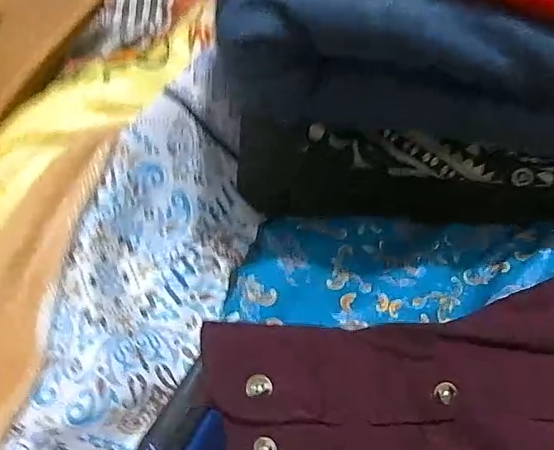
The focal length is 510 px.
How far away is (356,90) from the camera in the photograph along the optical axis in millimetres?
198

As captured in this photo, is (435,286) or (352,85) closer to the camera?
(352,85)

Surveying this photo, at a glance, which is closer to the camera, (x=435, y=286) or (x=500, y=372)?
(x=500, y=372)

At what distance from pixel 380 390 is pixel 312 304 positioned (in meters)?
0.071

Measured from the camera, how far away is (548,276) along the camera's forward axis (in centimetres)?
25.1

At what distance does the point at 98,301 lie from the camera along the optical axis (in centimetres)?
24.9

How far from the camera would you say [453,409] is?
19.6 cm

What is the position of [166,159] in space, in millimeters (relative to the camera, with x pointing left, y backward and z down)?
(69, -309, -41)

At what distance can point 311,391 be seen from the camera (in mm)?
216

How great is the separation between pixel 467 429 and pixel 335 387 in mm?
60

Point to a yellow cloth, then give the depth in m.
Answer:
[10,208], 0.270 m

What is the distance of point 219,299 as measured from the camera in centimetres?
27.5

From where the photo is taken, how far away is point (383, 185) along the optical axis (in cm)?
28.2

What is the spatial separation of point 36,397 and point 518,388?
0.752 ft

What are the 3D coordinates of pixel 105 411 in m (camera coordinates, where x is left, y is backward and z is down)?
(0.089, -0.230, 0.088)

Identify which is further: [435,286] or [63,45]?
[63,45]

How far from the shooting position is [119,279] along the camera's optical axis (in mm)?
264

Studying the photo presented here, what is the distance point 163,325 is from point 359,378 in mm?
111
